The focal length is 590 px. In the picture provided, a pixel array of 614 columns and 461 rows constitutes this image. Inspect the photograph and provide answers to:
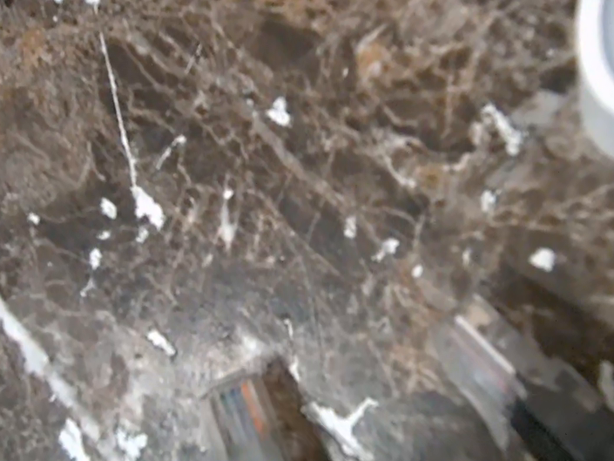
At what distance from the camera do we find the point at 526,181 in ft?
0.29

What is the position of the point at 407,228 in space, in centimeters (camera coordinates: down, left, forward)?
(0.0, -1.7, 9.7)

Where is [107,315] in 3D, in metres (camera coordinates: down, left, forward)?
(0.017, 0.042, 0.124)

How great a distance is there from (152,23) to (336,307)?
6.8 centimetres

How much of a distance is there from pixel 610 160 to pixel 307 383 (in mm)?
58

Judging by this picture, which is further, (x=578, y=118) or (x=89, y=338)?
(x=89, y=338)

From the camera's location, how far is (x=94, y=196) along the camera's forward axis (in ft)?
0.42

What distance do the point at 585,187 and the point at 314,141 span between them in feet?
0.15

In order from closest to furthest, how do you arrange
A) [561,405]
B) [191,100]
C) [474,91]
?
[561,405], [474,91], [191,100]

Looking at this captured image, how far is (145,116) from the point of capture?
12.3 cm

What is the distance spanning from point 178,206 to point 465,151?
5.6 cm

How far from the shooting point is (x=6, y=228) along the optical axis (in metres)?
0.14

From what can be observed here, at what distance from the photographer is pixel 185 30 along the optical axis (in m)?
0.12

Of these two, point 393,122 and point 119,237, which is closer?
point 393,122

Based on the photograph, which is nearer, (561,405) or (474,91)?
(561,405)

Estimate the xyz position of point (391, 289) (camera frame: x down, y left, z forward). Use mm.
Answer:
(10, -14, 97)

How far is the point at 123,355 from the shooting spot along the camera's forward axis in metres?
0.12

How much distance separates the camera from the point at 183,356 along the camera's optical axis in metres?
0.11

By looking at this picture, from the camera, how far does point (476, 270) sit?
91 mm

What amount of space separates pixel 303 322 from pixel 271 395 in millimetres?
14

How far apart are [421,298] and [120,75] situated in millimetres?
78

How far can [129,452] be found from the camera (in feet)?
0.39

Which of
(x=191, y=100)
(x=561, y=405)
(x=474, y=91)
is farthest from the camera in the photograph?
(x=191, y=100)
